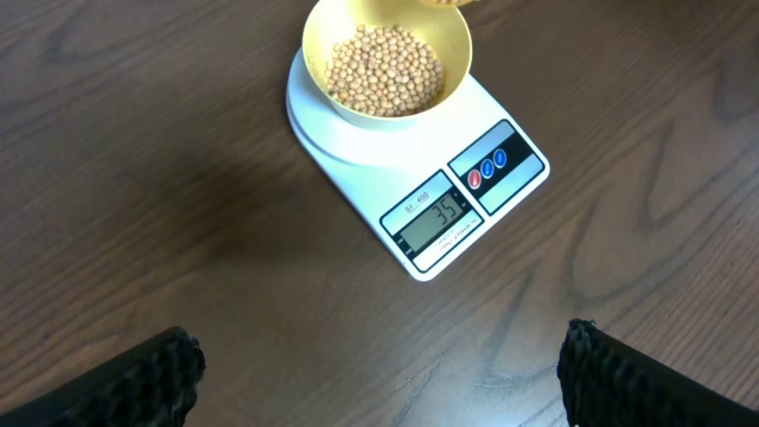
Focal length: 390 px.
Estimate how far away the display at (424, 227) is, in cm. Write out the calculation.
Physical size ≈ 5.0 cm
Endpoints: (408, 242), (455, 203)
Size in the image = √((455 - 408)² + (242 - 203)²) = 61 px
Depth = focal length · physical size / size in the image = 390 · 5.0 / 61 = 32.0 cm
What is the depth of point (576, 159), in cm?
34.2
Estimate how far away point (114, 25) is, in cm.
35.9
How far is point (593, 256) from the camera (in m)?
0.320
